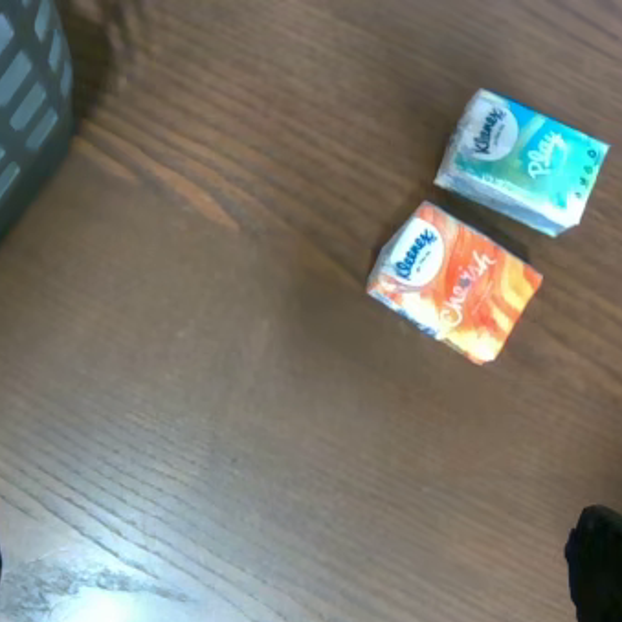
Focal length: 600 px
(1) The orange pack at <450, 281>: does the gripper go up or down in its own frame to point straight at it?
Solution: It's down.
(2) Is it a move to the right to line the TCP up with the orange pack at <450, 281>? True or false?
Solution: True.
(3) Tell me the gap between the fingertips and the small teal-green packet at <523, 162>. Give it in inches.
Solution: The small teal-green packet at <523, 162> is 10.8in away.
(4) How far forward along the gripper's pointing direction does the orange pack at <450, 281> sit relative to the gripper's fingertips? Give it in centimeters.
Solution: 20.9cm ahead.
